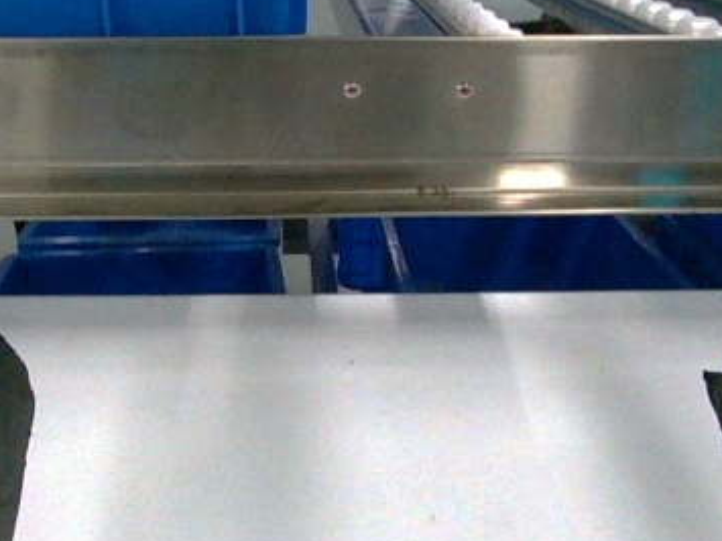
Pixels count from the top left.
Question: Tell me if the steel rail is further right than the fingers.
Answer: No.

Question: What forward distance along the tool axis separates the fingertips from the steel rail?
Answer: 12 inches.

